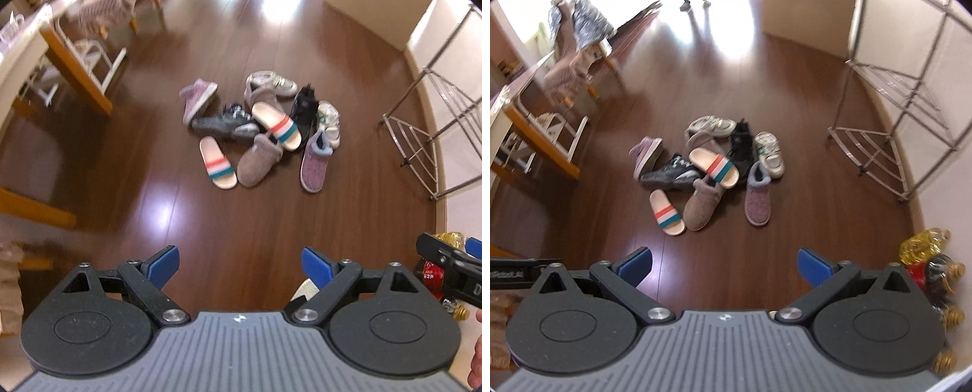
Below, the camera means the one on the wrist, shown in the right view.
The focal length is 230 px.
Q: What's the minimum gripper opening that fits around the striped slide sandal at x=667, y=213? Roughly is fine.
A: approximately 10 centimeters
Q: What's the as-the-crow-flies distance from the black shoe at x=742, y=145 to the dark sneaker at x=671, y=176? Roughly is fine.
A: approximately 33 centimeters
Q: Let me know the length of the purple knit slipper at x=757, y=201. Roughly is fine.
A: approximately 27 centimeters
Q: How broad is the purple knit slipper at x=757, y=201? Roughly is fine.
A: approximately 10 centimeters
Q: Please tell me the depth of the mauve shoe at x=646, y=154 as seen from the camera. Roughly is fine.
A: approximately 102 centimeters
